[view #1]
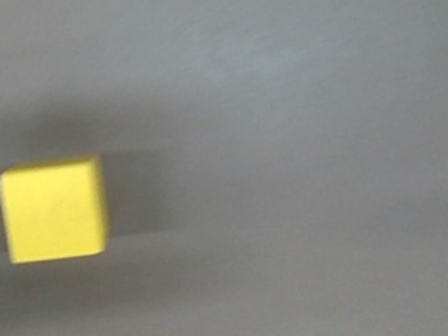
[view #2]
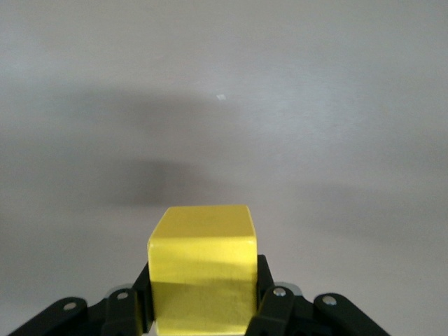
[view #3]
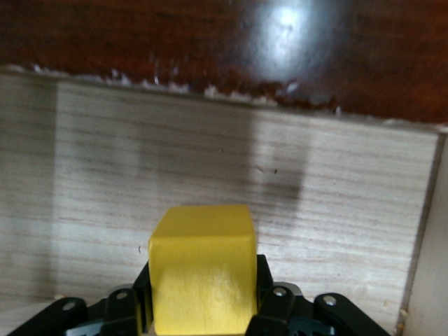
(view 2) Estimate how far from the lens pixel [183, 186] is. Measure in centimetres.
31.7 centimetres
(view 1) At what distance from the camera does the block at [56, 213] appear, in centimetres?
31.1 centimetres
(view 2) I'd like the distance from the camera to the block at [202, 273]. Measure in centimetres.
12.2 centimetres
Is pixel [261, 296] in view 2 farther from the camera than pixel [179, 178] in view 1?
no
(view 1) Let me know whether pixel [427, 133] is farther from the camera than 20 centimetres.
yes
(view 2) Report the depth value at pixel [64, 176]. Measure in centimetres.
31.4 centimetres
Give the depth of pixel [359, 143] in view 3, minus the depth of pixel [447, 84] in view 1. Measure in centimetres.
-21.6 centimetres
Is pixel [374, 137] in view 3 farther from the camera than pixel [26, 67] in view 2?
no
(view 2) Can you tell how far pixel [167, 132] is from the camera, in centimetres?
30.4 centimetres
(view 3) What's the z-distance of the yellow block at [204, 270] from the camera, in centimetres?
12.2 centimetres
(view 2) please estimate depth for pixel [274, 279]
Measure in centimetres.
34.3 centimetres
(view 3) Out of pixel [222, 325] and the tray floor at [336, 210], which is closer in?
pixel [222, 325]
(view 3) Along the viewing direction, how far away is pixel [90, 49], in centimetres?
7.8 centimetres
